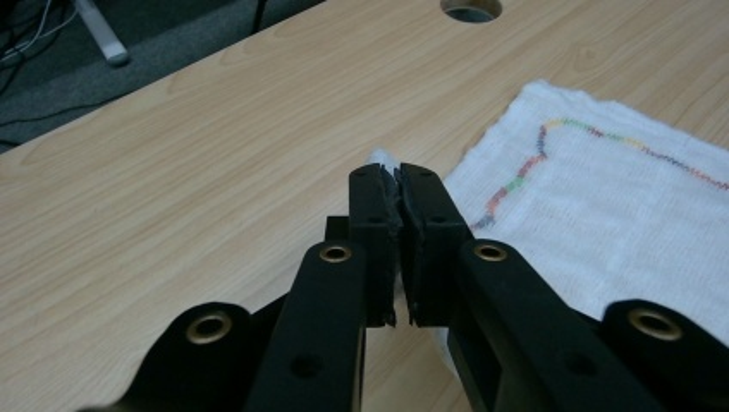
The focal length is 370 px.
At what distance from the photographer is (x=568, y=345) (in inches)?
2.10

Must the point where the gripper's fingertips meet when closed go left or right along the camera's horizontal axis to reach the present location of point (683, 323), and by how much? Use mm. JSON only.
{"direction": "right", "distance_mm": 46}

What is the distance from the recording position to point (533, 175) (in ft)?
0.688

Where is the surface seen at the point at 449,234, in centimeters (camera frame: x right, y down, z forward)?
(1.9, 0.6, 8.4)

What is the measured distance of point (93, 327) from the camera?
168mm

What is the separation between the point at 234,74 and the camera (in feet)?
0.854

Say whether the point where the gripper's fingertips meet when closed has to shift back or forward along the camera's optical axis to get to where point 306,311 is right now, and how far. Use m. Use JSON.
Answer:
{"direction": "back", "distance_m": 0.047}

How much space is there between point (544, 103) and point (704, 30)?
6.35 inches

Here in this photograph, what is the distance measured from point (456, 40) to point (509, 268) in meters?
0.250

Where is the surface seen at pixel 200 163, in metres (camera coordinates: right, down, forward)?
(-0.096, -0.025, 0.217)

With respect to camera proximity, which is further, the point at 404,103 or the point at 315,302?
the point at 404,103

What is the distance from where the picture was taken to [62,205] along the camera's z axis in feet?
0.666

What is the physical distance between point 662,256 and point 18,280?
0.312 metres

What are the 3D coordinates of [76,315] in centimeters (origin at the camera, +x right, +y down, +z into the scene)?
(-13.3, 5.0, 17.1)

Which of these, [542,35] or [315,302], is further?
[542,35]

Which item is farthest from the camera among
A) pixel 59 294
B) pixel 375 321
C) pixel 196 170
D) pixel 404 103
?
pixel 404 103

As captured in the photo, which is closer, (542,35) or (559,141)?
(559,141)

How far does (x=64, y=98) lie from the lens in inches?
47.99

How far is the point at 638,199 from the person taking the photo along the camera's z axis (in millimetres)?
197

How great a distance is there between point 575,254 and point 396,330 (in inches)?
3.70

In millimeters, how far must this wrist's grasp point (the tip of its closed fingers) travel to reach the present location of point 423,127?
134

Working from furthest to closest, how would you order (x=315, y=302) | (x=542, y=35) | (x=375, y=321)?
(x=542, y=35), (x=375, y=321), (x=315, y=302)

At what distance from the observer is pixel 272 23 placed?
1.370 meters

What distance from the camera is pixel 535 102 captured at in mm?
241

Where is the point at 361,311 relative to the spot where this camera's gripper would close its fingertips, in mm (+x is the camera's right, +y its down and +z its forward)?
(-5, 22, -45)

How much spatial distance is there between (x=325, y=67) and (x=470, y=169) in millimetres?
127

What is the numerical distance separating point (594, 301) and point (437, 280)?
0.396 feet
